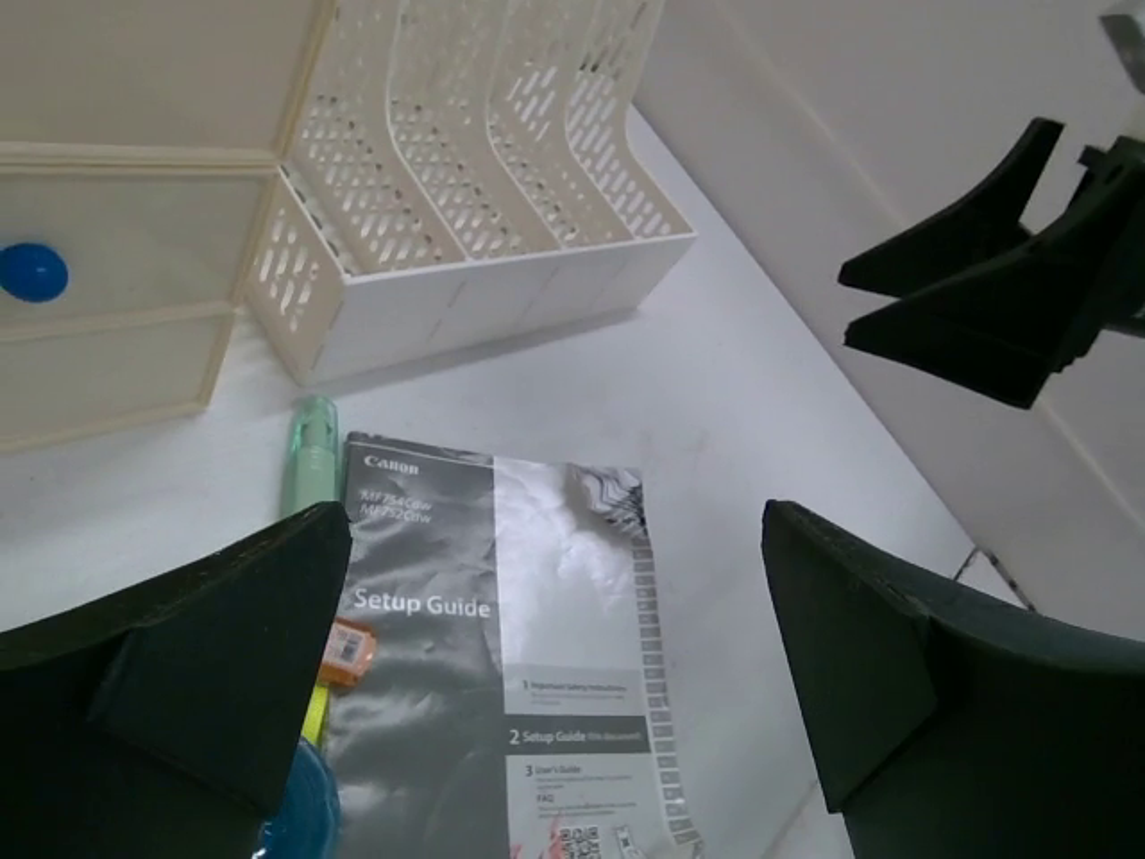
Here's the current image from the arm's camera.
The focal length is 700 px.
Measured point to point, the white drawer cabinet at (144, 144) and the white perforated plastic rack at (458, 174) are 39.0cm apart.
